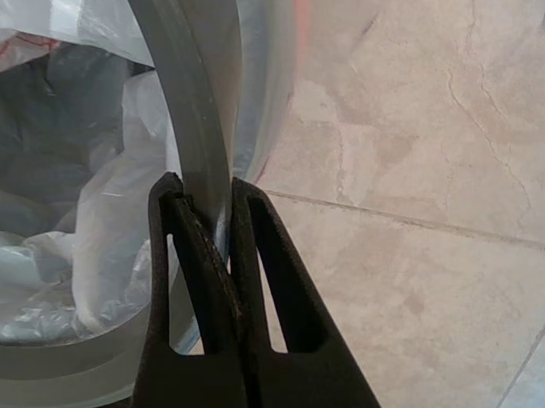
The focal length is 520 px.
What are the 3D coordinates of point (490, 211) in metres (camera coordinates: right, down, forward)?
(0.177, 0.007, 0.462)

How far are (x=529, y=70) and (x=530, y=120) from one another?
3.9cm

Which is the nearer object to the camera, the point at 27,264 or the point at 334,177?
the point at 27,264

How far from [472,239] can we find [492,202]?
0.125ft

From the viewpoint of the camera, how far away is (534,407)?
0.563 metres

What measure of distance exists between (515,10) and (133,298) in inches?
13.50

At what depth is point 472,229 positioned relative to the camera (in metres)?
0.470

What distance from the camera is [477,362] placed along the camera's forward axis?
0.541m

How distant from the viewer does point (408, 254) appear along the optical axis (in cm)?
48.4

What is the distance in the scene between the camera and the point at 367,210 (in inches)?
18.37

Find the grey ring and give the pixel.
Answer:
[177,45]

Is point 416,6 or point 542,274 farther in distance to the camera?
point 542,274

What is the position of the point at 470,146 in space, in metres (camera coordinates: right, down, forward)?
(0.151, -0.045, 0.435)

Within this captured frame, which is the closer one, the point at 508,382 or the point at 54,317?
the point at 54,317

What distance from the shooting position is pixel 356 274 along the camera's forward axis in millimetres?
498

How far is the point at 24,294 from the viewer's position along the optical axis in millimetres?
194

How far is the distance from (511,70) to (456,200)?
0.109 metres

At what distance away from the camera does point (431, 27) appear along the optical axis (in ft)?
1.284
